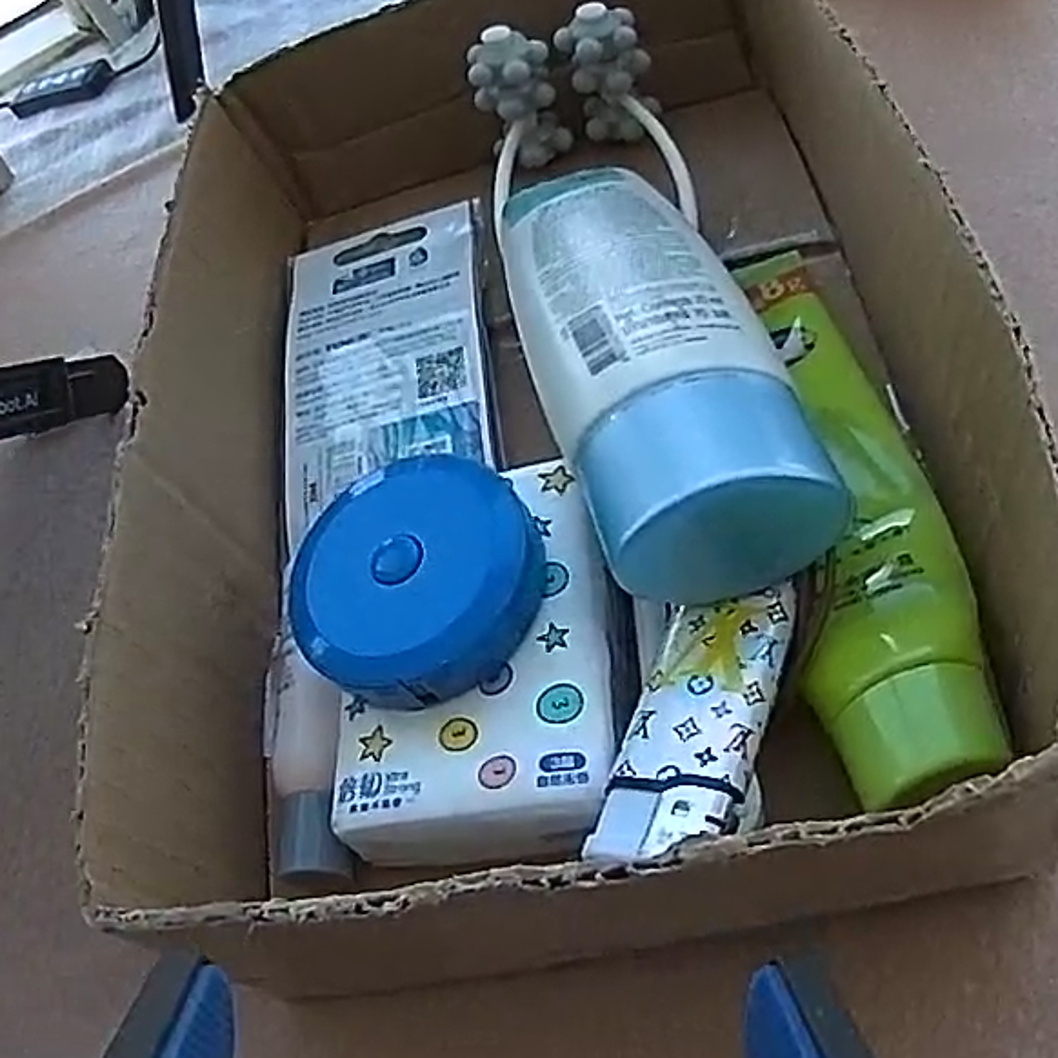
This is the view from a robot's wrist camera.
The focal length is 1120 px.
**Question:** closer one? the blue cap at 411,586 / the box at 351,126
**Answer:** the blue cap

**Question:** What's the distance from my viewpoint to the green tube (millimetres)?
**Answer:** 177 millimetres

**Question:** How much is the width of the blue cap at 411,586 (millimetres)?
**Answer:** 48 millimetres

